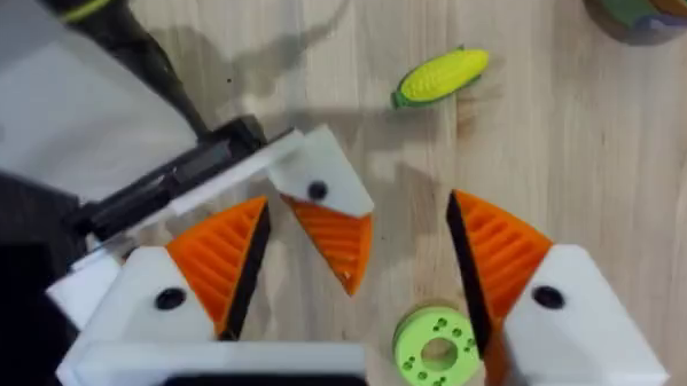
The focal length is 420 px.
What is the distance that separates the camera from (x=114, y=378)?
0.10 meters

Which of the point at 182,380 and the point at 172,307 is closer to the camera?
the point at 182,380

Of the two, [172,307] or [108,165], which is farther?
[108,165]

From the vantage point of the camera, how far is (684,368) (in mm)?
456

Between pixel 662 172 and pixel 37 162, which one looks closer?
pixel 37 162

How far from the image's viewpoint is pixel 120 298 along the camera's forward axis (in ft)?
0.41

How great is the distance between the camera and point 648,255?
0.43 m

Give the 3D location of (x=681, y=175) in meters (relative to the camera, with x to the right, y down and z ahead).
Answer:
(0.342, -0.017, 0.421)

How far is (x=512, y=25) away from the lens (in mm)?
387

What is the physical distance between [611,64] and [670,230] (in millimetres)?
184

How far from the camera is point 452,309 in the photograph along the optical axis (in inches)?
16.69

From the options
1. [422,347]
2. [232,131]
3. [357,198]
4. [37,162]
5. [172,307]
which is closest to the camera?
[172,307]

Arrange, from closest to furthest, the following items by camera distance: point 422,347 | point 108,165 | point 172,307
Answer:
1. point 172,307
2. point 108,165
3. point 422,347

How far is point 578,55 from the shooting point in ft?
1.29

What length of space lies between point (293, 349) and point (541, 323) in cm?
7.0

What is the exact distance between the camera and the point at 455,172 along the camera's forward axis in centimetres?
40.8

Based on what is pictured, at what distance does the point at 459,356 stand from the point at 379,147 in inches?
8.86

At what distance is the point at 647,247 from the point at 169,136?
1.540ft

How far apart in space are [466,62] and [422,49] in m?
0.04

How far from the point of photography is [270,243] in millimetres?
412

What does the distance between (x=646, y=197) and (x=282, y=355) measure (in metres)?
0.46

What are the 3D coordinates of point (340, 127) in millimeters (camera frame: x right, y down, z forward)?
(-3, -62, 395)

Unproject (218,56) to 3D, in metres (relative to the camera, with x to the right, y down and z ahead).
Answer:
(-0.112, -0.123, 0.378)
